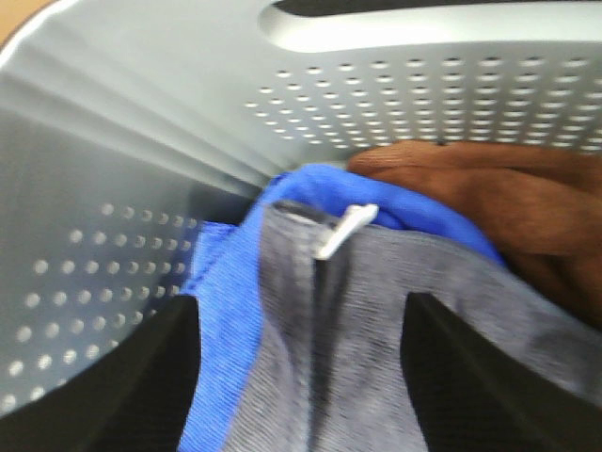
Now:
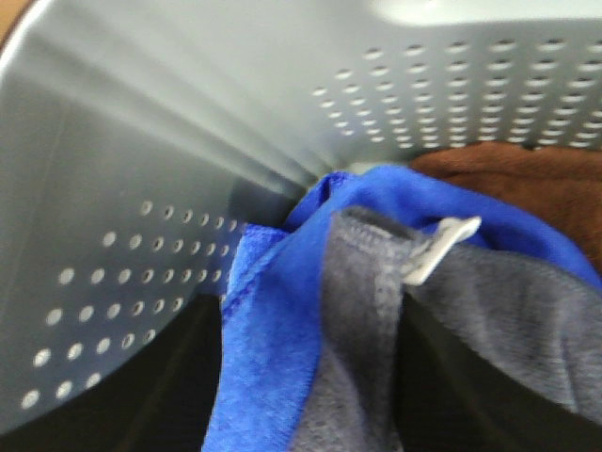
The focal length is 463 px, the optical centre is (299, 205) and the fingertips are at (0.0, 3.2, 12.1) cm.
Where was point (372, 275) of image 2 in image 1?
[291, 254]
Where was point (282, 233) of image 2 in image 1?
[233, 227]
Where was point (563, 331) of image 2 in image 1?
[458, 294]
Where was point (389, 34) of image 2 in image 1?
[290, 59]
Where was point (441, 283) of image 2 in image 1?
[357, 260]
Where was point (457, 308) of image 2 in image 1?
[370, 279]
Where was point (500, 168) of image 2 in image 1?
[417, 162]
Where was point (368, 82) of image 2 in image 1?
[288, 96]
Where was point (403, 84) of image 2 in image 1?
[317, 96]
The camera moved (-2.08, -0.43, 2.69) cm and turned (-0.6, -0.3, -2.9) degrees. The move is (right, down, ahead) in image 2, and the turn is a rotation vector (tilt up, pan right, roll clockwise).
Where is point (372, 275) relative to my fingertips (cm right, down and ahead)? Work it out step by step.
Match in image 1: (291, 254)
Lens distortion: small
With the camera's turn undone = (291, 254) rotated by (0.6, 0.3, 2.9) degrees = (291, 249)
Parallax in x = 291 - 372 = -81 px
Pixels from centre = 291 - 299 = -8 px
Depth = (focal length * move right - pixels from centre * move ahead) / parallax = (463 * (-2.08) - (-8) * 2.69) / (-81) = (-963.04 - (-21.52)) / (-81) = -941.52 / (-81) = 11.6 cm
Right of the camera = (x - centre x) * depth / focal length = (372 - 299) * 11.6 / 463 = 1.8 cm
Down from the camera = (y - centre y) * depth / focal length = (275 - 205) * 11.6 / 463 = 1.8 cm
Offset = (right, down, depth) - fingertips = (1.8, 1.8, 11.6) - (0.0, 3.2, 12.1) = (1.8, -1.4, -0.5) cm
Between the fingers? maybe
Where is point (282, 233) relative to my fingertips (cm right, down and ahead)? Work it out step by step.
Match in image 1: (233, 227)
Lens distortion: small
With the camera's turn undone = (233, 227) rotated by (0.6, 0.3, 2.9) degrees = (235, 219)
Parallax in x = 235 - 282 = -47 px
Pixels from centre = 235 - 299 = -64 px
Depth = (focal length * move right - pixels from centre * move ahead) / parallax = (463 * (-2.08) - (-64) * 2.69) / (-47) = (-963.04 - (-172.16)) / (-47) = -790.88 / (-47) = 16.8 cm
Right of the camera = (x - centre x) * depth / focal length = (282 - 299) * 16.8 / 463 = -0.6 cm
Down from the camera = (y - centre y) * depth / focal length = (233 - 205) * 16.8 / 463 = 1.0 cm
Offset = (right, down, depth) - fingertips = (-0.6, 1.0, 16.8) - (0.0, 3.2, 12.1) = (-0.6, -2.2, 4.7) cm
Between the fingers? no
